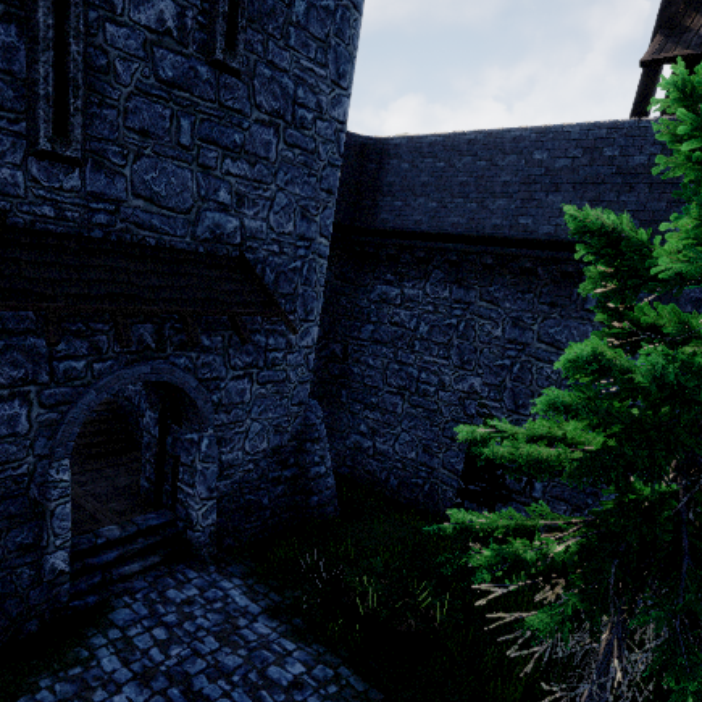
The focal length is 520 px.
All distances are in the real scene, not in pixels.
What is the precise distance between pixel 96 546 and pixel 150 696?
3644 millimetres

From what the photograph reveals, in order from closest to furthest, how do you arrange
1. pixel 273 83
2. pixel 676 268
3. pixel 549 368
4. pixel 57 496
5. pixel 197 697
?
pixel 676 268 < pixel 197 697 < pixel 57 496 < pixel 273 83 < pixel 549 368

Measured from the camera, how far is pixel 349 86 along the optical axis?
12.0 meters

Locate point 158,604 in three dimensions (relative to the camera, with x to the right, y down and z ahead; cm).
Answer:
(-356, 471, 875)

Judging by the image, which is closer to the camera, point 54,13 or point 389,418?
point 54,13

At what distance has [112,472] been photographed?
1269 cm

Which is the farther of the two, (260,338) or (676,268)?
(260,338)

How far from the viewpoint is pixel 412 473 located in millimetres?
16317

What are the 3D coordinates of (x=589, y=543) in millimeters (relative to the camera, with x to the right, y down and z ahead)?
(2496, 2064, 5607)

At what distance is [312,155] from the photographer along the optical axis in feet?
37.5

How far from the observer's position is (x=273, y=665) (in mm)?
7697

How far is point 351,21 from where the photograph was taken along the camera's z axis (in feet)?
38.1

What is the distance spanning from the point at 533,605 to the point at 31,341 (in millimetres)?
11052

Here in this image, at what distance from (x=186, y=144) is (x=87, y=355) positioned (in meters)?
3.94

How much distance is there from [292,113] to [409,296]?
6959 mm

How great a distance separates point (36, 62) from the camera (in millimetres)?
6788

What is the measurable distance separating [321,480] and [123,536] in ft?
17.4

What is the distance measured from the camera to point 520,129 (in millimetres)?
13918

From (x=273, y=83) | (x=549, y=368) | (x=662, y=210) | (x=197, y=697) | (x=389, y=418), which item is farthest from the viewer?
(x=389, y=418)

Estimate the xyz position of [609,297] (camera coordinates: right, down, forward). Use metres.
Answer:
(3.16, -0.60, 7.00)

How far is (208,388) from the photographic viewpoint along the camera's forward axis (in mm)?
10282

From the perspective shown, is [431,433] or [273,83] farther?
[431,433]

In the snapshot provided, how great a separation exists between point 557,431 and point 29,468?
7637mm
